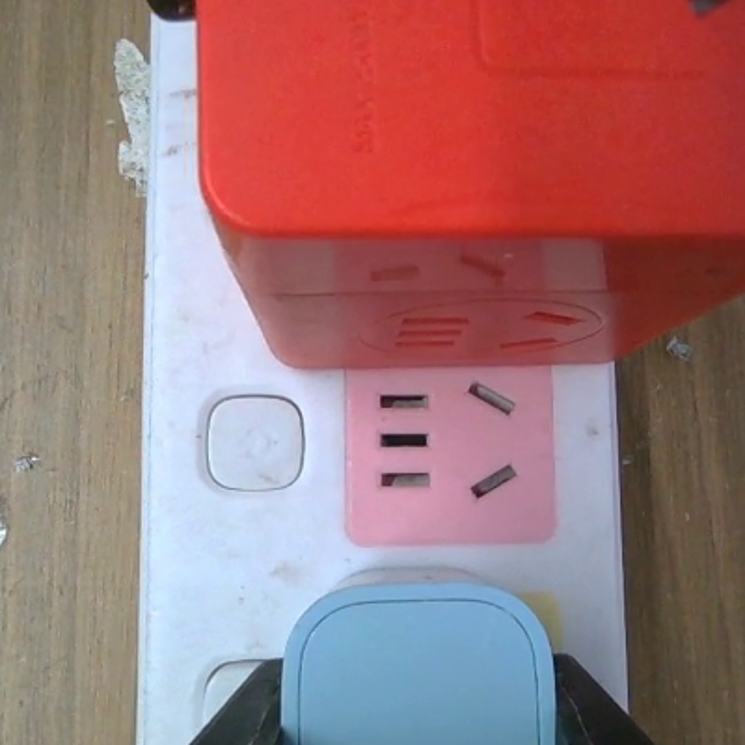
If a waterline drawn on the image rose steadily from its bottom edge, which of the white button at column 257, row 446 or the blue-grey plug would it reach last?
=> the white button
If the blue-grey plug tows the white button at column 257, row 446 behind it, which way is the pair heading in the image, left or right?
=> right
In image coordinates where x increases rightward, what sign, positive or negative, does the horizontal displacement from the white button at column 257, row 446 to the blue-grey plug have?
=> positive
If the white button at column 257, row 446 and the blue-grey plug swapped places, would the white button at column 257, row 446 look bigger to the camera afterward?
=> yes
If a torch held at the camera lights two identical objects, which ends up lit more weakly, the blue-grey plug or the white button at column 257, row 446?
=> the white button
